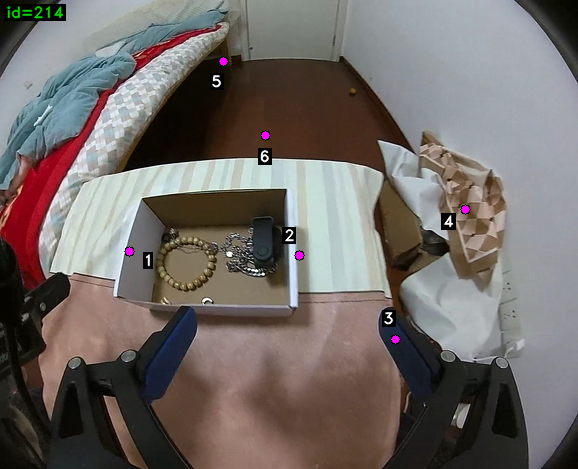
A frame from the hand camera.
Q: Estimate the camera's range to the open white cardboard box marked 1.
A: 19.6 centimeters
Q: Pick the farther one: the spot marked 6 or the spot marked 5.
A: the spot marked 5
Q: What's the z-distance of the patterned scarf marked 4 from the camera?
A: 50.0 centimeters
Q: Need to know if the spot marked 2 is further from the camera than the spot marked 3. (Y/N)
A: Y
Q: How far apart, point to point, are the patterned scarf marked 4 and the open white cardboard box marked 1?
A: 77.6 centimeters
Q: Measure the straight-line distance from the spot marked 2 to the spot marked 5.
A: 215.6 centimeters
